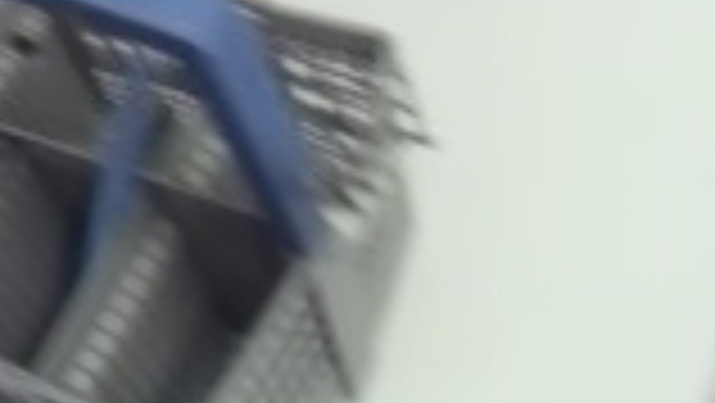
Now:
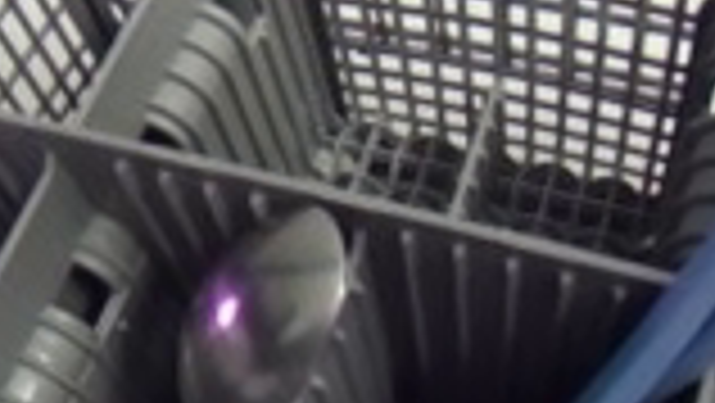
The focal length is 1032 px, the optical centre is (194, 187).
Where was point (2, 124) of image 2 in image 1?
out of view
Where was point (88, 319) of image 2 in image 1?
out of view
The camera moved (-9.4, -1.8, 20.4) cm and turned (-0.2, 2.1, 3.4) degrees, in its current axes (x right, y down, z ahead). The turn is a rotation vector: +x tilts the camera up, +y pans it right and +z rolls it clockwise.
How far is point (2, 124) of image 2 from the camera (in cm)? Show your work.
In image 1: out of view, so can't triangulate
Depth ≈ 15.6 cm
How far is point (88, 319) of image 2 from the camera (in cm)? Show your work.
In image 1: out of view, so can't triangulate
Depth ≈ 17.1 cm
